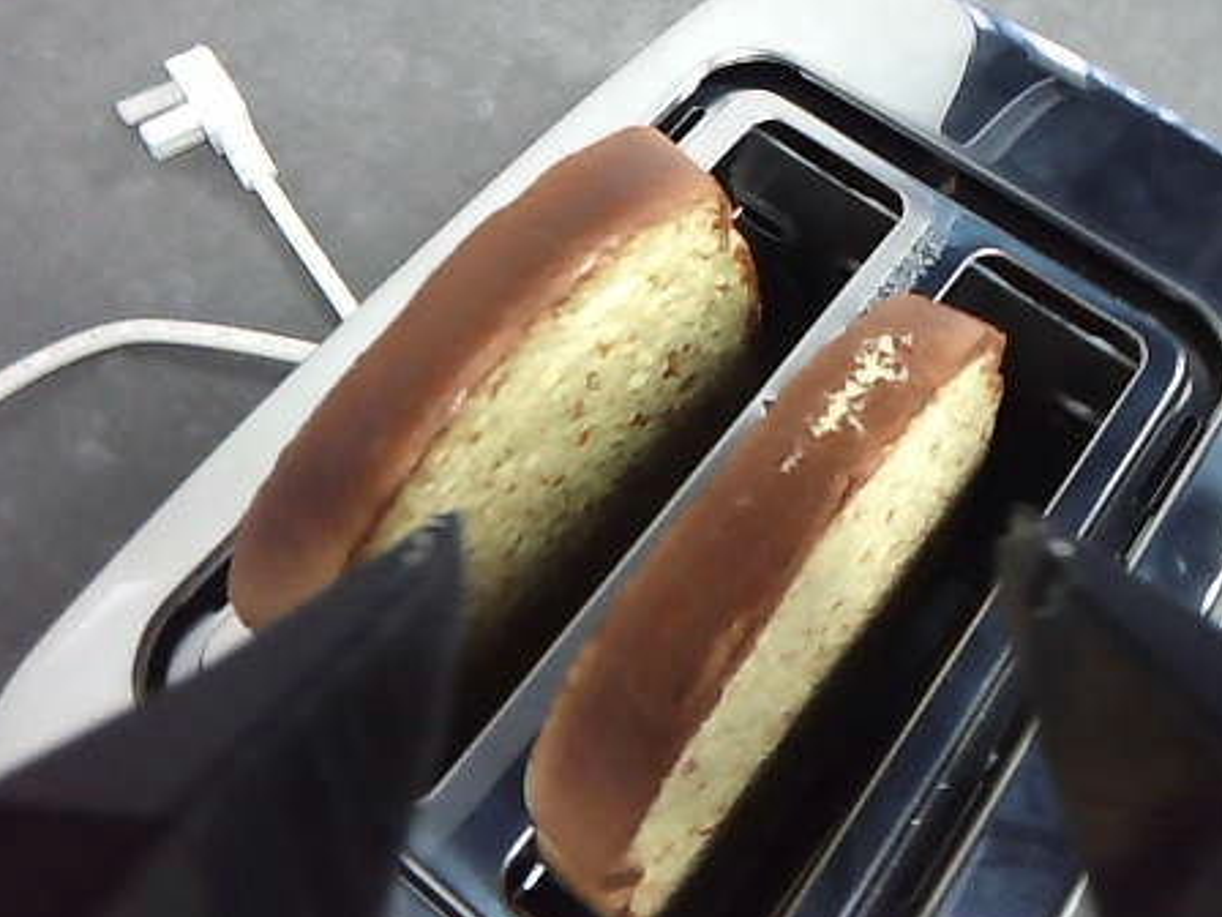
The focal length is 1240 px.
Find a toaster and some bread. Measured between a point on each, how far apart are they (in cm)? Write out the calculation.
Toaster: pixel (898, 143), depth ≈ 24.6 cm
Bread: pixel (748, 601), depth ≈ 15.1 cm
Difference across the image ≈ 7.5 cm
Depth difference = 24.6 - 15.1 = 9.5 cm
Straight-line distance = √(difference across the image² + depth difference²) = √(7.5² + 9.5²) = 12.1 cm
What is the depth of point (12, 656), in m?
0.381
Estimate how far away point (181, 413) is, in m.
0.406
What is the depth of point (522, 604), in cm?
21.9
